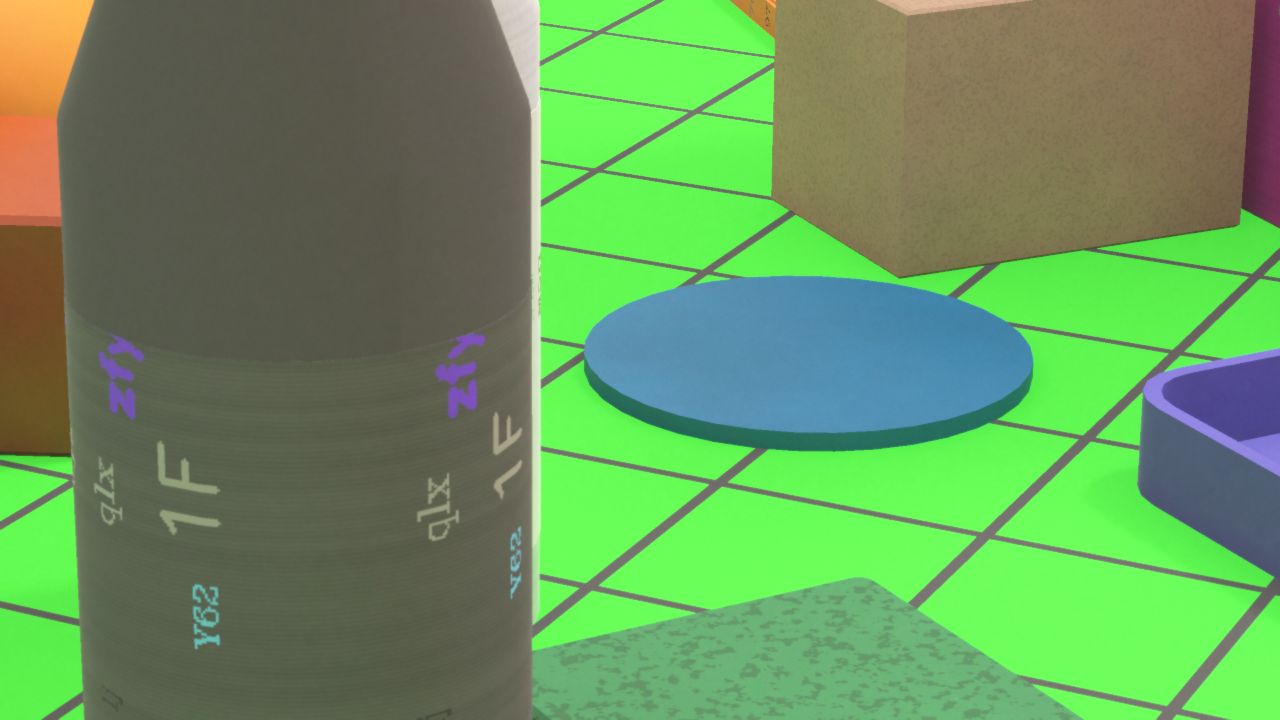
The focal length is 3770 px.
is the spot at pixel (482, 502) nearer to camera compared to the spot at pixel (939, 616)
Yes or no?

yes

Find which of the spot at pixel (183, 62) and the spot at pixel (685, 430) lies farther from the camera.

the spot at pixel (685, 430)

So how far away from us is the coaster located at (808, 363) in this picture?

approx. 77.5 cm

